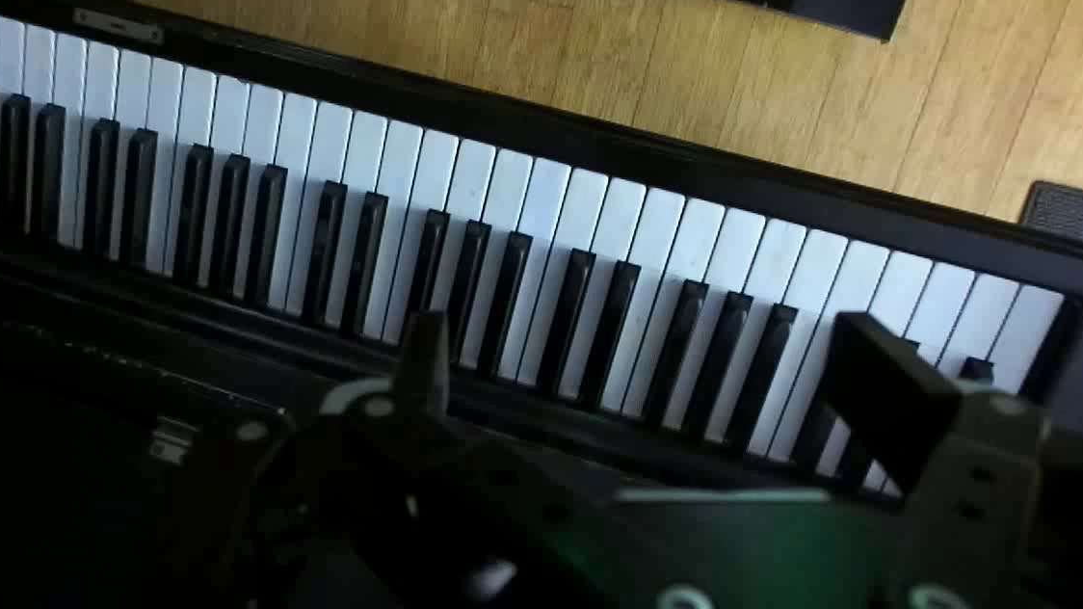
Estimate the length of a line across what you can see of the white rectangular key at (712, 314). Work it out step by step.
Actual size ≈ 14.2 cm
Opposite edges: (675, 428), (747, 212)
Size in the image = √((747 - 675)² + (428 - 212)²) = 228 px
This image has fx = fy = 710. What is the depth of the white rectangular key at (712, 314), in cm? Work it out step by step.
Distance = focal length · actual size / size in the image = 710 · 14.2 / 228 = 44.2 cm
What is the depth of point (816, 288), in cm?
41.3
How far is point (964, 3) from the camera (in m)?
1.00
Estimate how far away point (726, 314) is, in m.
0.42
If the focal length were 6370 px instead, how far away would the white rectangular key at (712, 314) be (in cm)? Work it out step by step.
Distance = focal length · actual size / size in the image = 6370 · 14.2 / 228 = 396.7 cm
